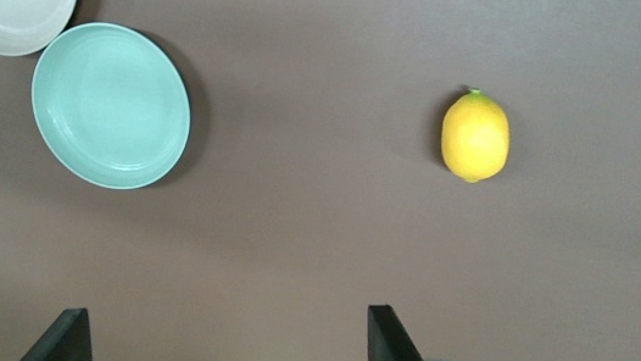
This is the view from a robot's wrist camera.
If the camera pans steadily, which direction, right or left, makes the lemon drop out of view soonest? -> Left
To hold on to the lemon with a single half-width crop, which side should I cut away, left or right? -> Left
